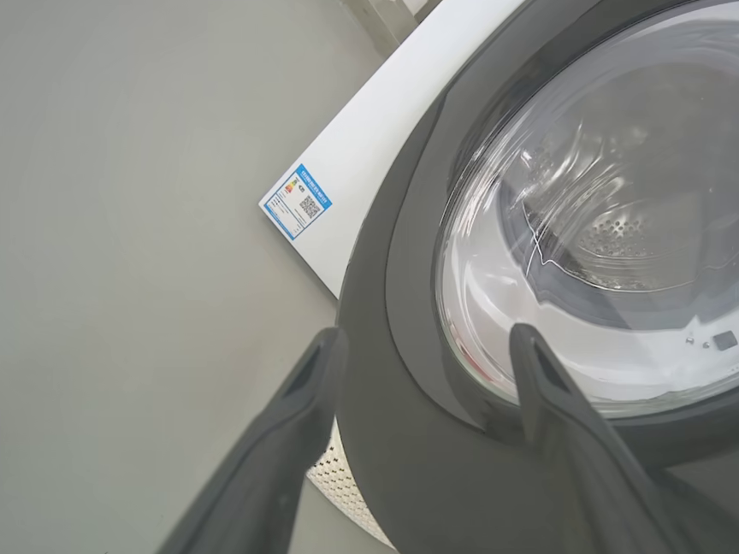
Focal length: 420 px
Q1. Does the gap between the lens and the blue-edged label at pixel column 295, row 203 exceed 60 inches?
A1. No

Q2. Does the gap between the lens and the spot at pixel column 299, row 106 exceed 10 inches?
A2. Yes

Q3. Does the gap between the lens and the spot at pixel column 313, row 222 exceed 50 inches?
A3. No

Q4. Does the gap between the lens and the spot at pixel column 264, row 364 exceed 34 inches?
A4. No

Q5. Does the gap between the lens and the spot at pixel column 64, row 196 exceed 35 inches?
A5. No

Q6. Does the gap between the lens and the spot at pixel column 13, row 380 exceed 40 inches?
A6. No

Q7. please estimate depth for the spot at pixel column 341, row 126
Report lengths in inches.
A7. 22.8

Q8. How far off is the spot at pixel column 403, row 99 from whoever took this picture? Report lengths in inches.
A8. 20.2

